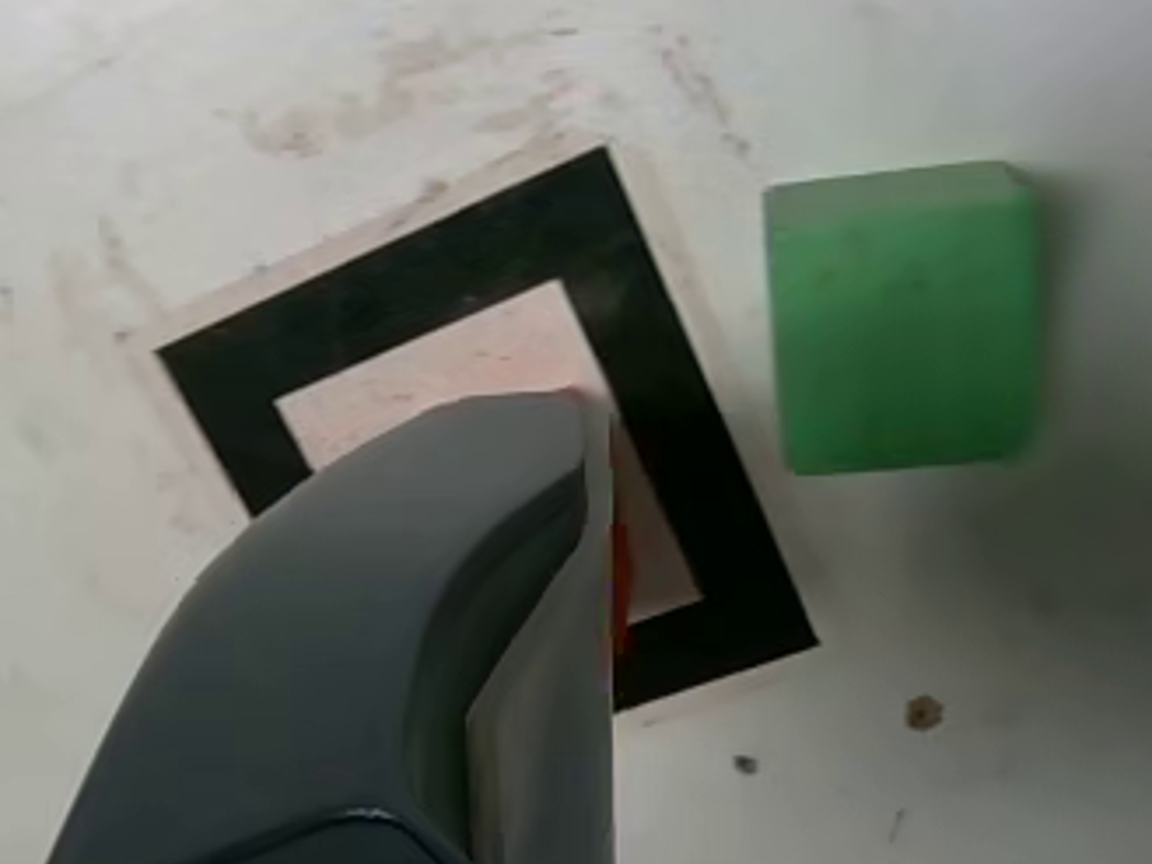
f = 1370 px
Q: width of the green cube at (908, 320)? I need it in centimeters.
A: Around 4.1 cm, I'd say.
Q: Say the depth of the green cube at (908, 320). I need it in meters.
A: Roughly 0.215 m from the viewpoint.
